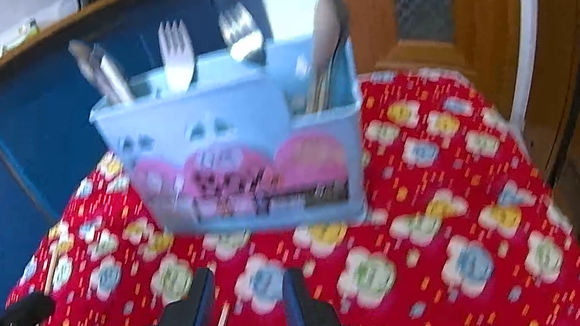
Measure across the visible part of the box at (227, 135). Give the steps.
True size ≈ 14.4 cm
Edges: (219, 51), (237, 230)
Size in the image = √((237 - 219)² + (230 - 51)²) = 180 px
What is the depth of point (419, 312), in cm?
16.4
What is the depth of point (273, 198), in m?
0.228
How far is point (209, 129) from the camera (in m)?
0.192
